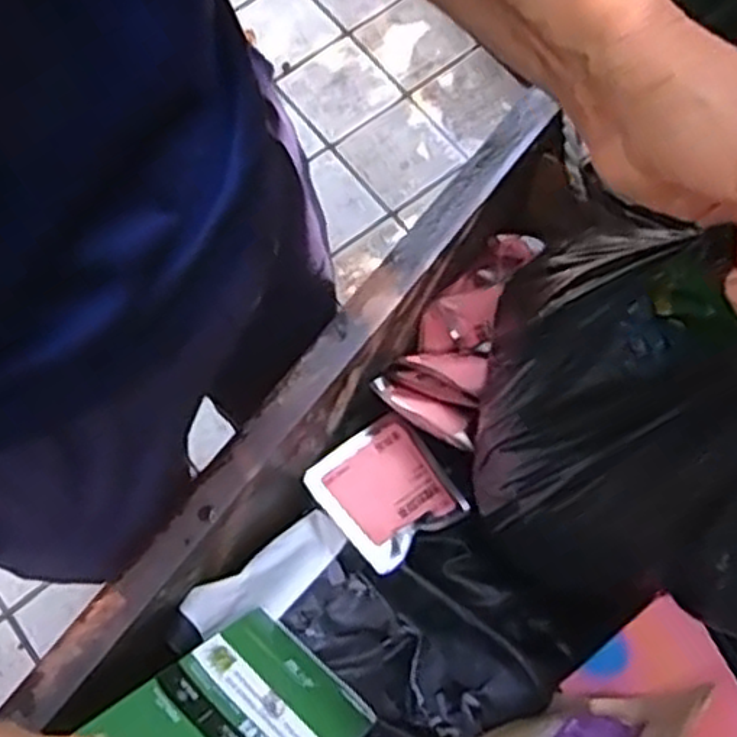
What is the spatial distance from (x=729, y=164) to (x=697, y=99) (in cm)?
2.4

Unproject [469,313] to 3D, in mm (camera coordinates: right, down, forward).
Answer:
(83, -45, 743)

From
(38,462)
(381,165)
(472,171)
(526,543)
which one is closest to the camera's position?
(38,462)

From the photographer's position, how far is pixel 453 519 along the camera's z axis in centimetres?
72.3

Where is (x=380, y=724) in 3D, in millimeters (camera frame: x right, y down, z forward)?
(8, 267, 656)

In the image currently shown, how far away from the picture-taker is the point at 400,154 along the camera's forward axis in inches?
59.35

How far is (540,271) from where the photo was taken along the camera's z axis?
0.536 meters

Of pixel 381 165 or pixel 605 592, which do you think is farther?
pixel 381 165

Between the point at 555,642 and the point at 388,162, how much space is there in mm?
989

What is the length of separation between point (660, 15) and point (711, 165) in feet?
0.185

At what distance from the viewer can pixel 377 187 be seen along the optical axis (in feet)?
4.881

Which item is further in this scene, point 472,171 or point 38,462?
point 472,171

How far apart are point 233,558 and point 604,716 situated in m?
0.284

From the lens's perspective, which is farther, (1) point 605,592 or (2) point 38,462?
(1) point 605,592

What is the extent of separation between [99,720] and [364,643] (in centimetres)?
24.1

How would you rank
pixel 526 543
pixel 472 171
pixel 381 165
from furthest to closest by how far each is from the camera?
pixel 381 165, pixel 526 543, pixel 472 171

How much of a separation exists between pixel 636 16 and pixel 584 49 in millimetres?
19

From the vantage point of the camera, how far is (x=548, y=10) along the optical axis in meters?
0.318

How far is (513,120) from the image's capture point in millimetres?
649

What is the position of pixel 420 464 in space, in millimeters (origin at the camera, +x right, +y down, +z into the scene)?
(42, 80, 734)

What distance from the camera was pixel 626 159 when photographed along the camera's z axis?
32.4 cm

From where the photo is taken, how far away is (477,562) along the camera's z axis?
701 millimetres

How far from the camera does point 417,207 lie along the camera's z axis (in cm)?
148.2
